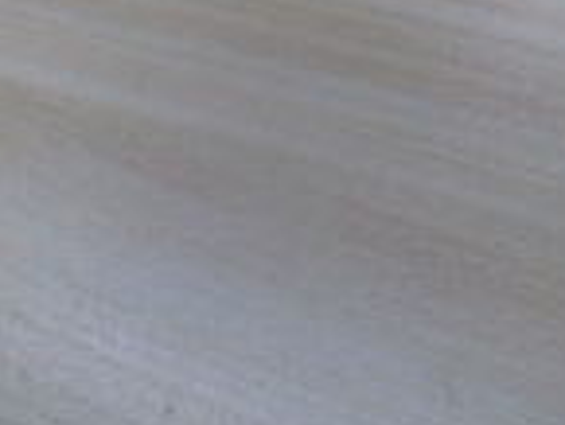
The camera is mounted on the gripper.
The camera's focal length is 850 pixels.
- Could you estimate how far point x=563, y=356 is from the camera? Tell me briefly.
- From the lens, point x=563, y=356 is about 11.2 cm away.
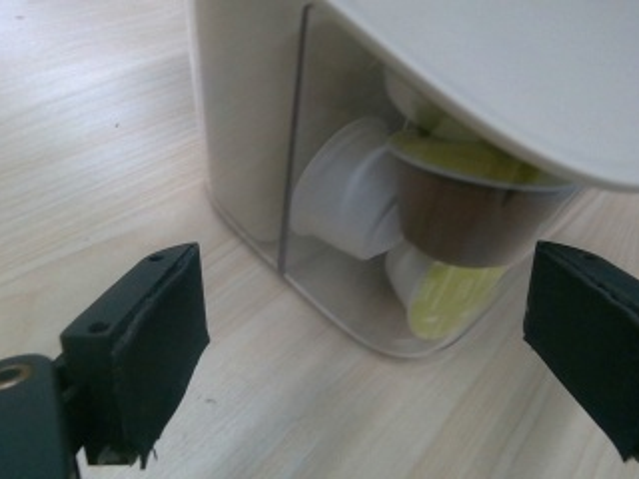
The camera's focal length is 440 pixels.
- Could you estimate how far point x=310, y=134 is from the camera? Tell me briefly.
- From the lens, point x=310, y=134 is about 13.2 cm away.
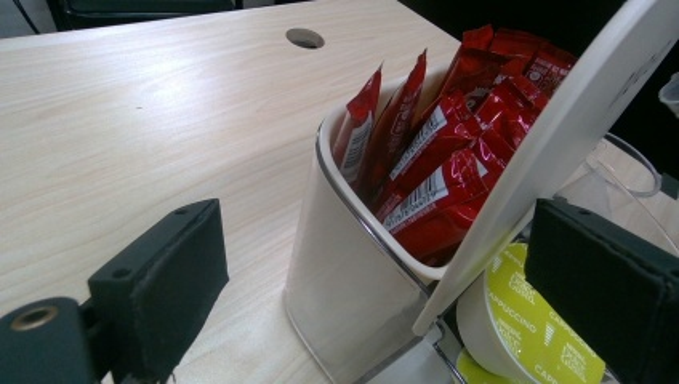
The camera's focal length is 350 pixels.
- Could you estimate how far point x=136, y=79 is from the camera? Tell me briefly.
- From the lens, point x=136, y=79 is about 31.8 cm away.
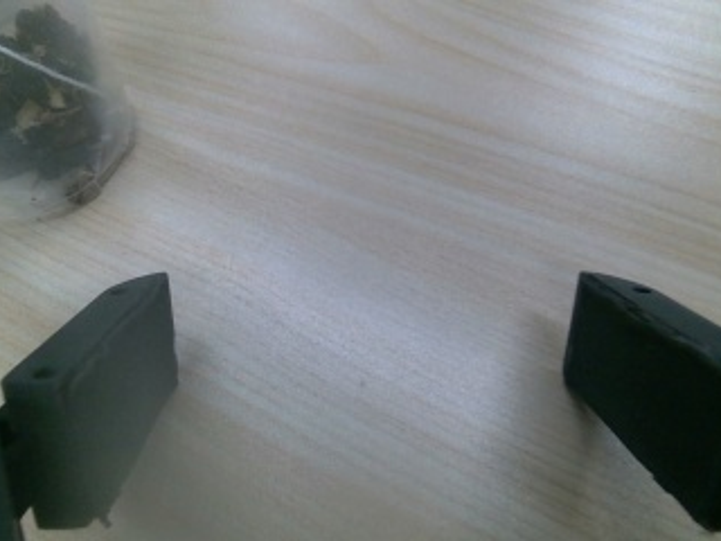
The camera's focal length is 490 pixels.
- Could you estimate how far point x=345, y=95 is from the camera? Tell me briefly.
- From the lens, point x=345, y=95 is about 14.1 cm away.
